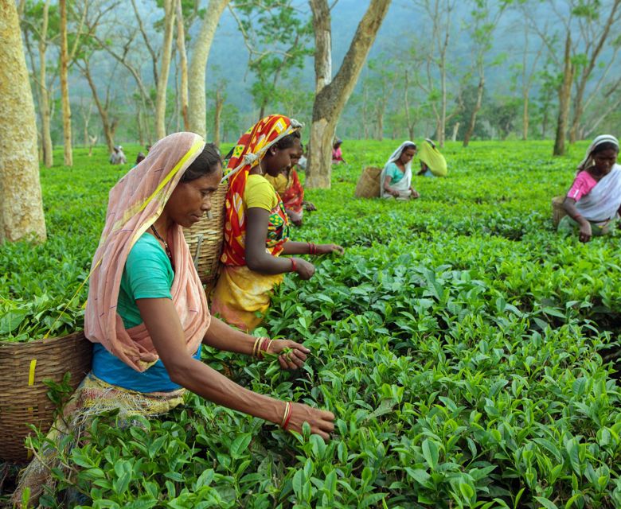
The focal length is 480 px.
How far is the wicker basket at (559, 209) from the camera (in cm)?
575.8
